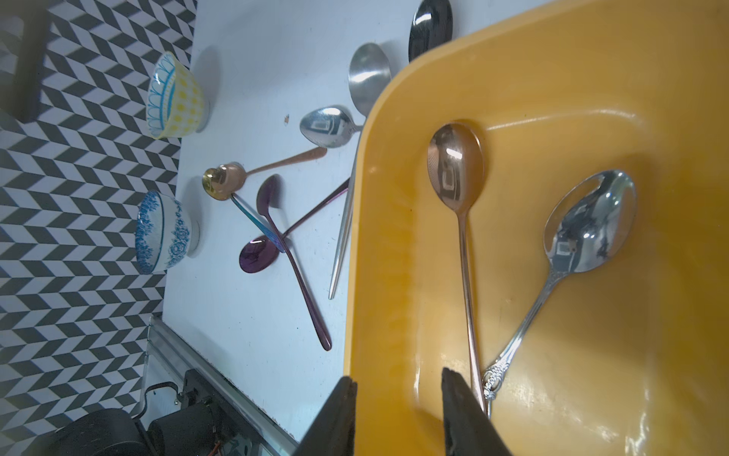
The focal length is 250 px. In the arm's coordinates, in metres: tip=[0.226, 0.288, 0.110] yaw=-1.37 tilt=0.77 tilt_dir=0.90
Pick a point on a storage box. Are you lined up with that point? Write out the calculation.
Storage box: pixel (406, 276)
Where the gripper would land if lowered vertically: (459, 331)
Gap right in the image ≈ -0.036 m
Gap up in the image ≈ 0.034 m
Image right, in the arm's axes = (cos(yaw), sin(yaw)) = (cos(-1.37), sin(-1.37)) = (0.199, -0.980)
Image up, in the arm's axes = (-sin(yaw), cos(yaw)) = (0.980, 0.199)
Move = gap right × image right + gap up × image up = -0.036 × (0.199, -0.980) + 0.034 × (0.980, 0.199) = (0.026, 0.042) m
Goal = tip + move = (0.226, 0.288) + (0.026, 0.042) = (0.252, 0.330) m
Distance to move = √(0.026² + 0.042²) = 0.049 m
Lined up (within 0.02 m)? 0.049 ≥ 0.02, so no
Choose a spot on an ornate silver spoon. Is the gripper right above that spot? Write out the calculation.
Ornate silver spoon: pixel (587, 225)
Where the gripper would land if lowered vertically: (459, 331)
Gap right in the image ≈ 0.070 m
Gap up in the image ≈ 0.060 m
Image right, in the arm's axes = (cos(yaw), sin(yaw)) = (cos(-1.37), sin(-1.37)) = (0.199, -0.980)
Image up, in the arm's axes = (-sin(yaw), cos(yaw)) = (0.980, 0.199)
Move = gap right × image right + gap up × image up = 0.070 × (0.199, -0.980) + 0.060 × (0.980, 0.199) = (0.073, -0.057) m
Goal = tip + move = (0.226, 0.288) + (0.073, -0.057) = (0.299, 0.231) m
Distance to move = √(0.073² + (-0.057)²) = 0.093 m
Lined up (within 0.02 m)? 0.093 ≥ 0.02, so no
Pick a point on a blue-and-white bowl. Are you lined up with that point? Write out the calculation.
Blue-and-white bowl: pixel (163, 233)
Where the gripper would land if lowered vertically: (459, 331)
Gap right in the image ≈ -0.397 m
Gap up in the image ≈ 0.082 m
Image right, in the arm's axes = (cos(yaw), sin(yaw)) = (cos(-1.37), sin(-1.37)) = (0.199, -0.980)
Image up, in the arm's axes = (-sin(yaw), cos(yaw)) = (0.980, 0.199)
Move = gap right × image right + gap up × image up = -0.397 × (0.199, -0.980) + 0.082 × (0.980, 0.199) = (0.001, 0.405) m
Goal = tip + move = (0.226, 0.288) + (0.001, 0.405) = (0.227, 0.693) m
Distance to move = √(0.001² + 0.405²) = 0.405 m
Lined up (within 0.02 m)? 0.405 ≥ 0.02, so no
